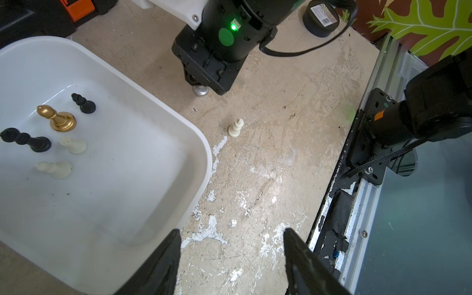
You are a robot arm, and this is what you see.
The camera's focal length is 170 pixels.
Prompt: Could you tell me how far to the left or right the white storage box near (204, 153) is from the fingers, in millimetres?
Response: That's 34 millimetres to the left.

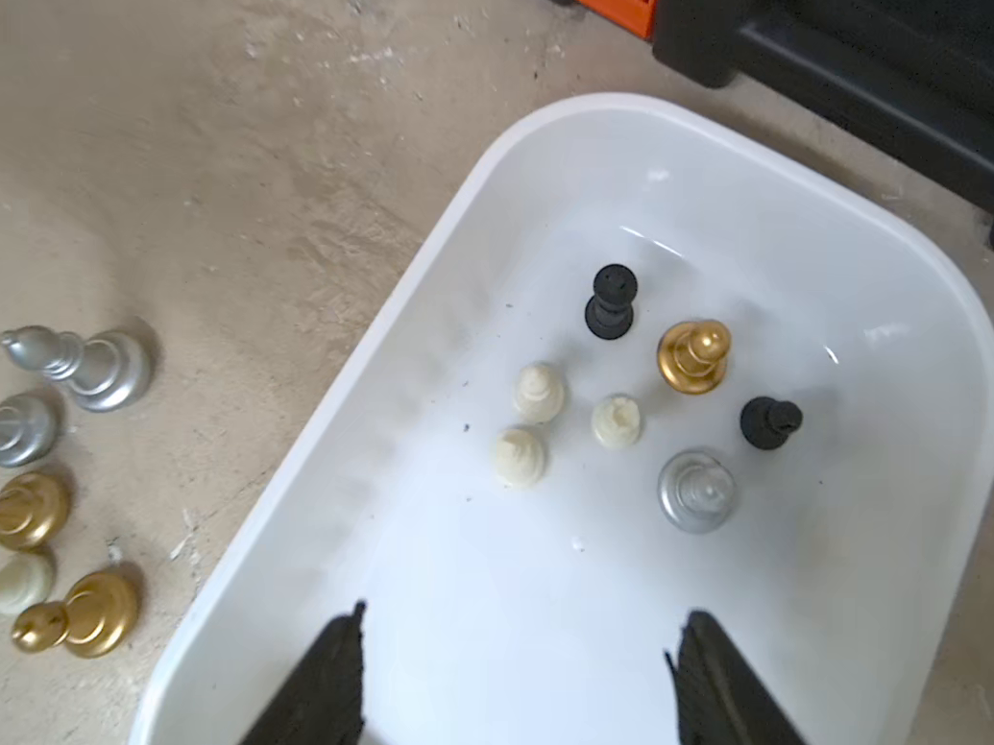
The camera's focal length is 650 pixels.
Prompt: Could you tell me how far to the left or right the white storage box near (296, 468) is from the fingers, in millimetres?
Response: That's 61 millimetres to the left.

